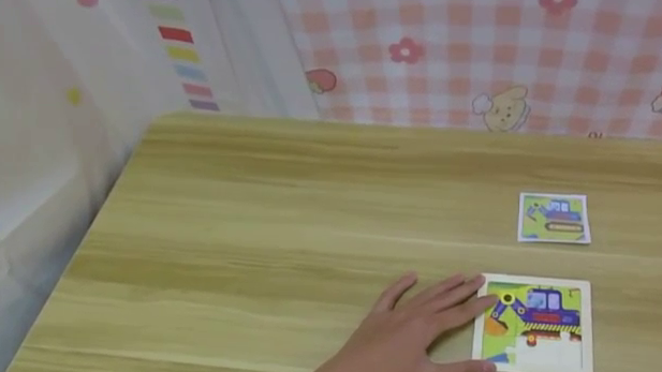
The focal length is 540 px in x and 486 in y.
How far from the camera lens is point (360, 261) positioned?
550 millimetres

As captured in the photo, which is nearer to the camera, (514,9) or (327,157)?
(514,9)

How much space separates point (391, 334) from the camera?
1.445 feet

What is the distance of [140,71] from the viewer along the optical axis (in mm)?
684

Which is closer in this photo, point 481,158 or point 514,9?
point 514,9

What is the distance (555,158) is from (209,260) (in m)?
0.402

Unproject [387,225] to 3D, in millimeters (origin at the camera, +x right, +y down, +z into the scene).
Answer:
(59, 46, 574)

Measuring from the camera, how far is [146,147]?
0.711m

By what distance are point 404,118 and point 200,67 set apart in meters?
0.239

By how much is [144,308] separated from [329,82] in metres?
0.332

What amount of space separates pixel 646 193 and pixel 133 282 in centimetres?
55.3

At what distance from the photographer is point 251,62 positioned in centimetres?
65.3

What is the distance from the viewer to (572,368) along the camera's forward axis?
0.429m

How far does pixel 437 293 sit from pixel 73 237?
40.8 centimetres

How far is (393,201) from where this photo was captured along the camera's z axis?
0.594 metres

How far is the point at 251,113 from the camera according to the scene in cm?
71.5

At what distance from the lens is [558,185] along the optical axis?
1.873 ft

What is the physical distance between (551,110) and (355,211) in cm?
25.7

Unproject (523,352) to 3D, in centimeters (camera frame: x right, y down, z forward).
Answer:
(17.2, 16.7, 45.0)

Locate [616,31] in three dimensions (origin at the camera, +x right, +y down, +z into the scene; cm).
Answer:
(27.2, -16.6, 49.9)
